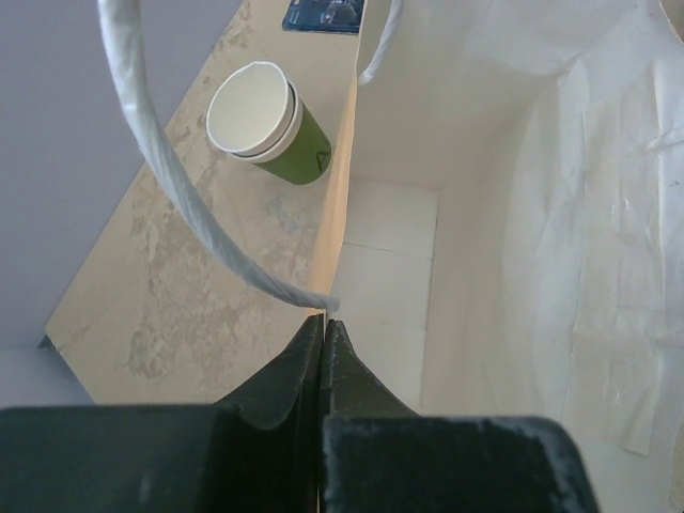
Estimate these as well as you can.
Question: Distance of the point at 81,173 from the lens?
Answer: Close to 55.2 cm.

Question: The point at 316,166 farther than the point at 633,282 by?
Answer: Around 27.5 cm deeper.

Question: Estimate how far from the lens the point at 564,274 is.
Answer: Roughly 20.8 cm.

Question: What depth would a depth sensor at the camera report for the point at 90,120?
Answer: Around 52.6 cm.

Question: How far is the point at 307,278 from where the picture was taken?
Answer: About 45.7 cm.

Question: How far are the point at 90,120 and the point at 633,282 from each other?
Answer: About 60.3 cm apart.

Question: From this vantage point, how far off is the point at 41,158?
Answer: 50.7 cm or so.

